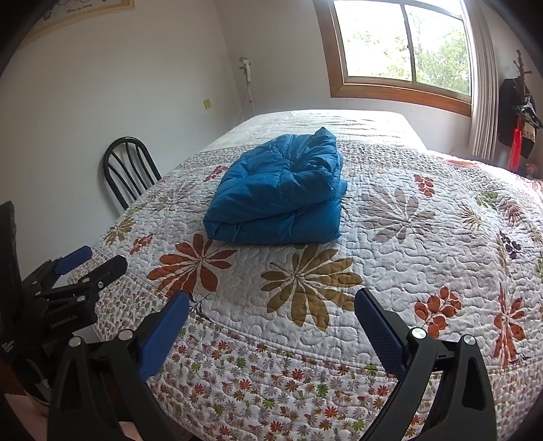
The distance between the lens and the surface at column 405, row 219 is 0.324 metres.
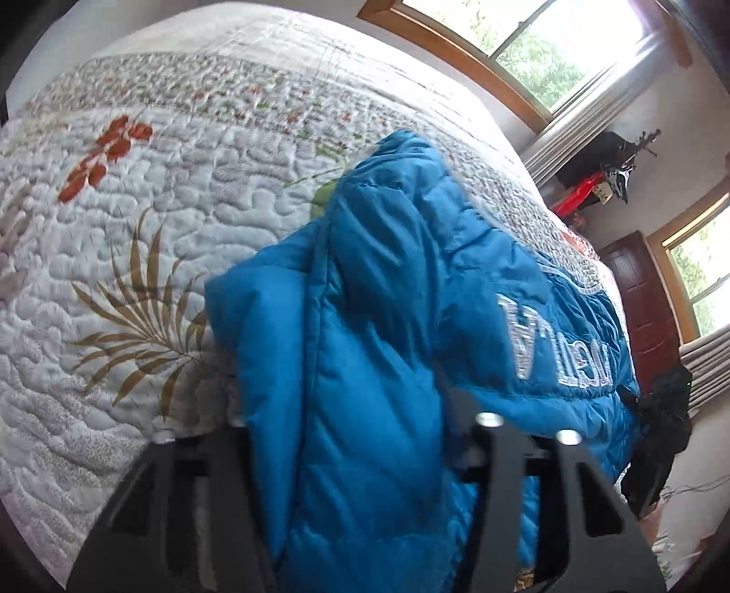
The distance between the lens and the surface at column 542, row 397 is 0.135 metres.
